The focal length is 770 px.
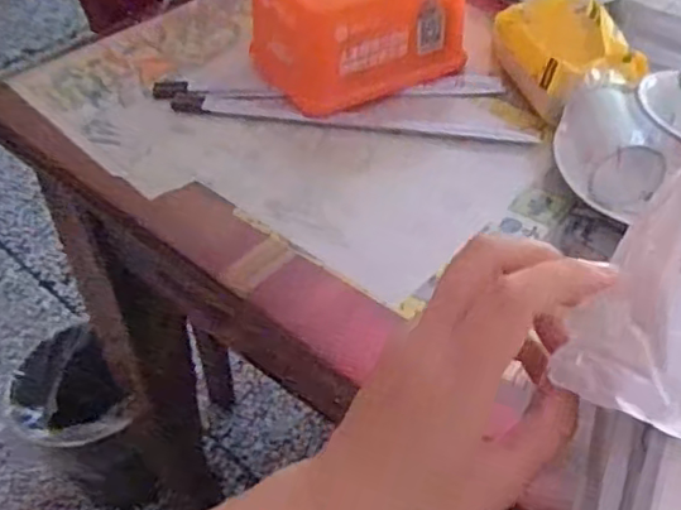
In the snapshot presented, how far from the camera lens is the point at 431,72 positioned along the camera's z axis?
2.086 feet

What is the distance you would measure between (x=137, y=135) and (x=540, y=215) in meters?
0.318

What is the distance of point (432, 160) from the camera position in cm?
58.1

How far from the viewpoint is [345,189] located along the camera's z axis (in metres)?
0.563

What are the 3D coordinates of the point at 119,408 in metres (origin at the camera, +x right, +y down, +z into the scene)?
(-0.280, 0.200, 1.009)

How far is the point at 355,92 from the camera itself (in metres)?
0.614

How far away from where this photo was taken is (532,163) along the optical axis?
1.892ft

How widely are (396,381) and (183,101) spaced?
16.03 inches

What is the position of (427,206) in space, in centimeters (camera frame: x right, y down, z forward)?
(6.5, -3.4, 54.6)

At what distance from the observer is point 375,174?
1.877ft

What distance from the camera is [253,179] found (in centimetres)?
57.1

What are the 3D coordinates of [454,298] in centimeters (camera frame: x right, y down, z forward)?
(4.3, 1.6, 27.8)

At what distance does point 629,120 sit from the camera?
52.9cm

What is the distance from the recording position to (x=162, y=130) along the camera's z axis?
62.2cm
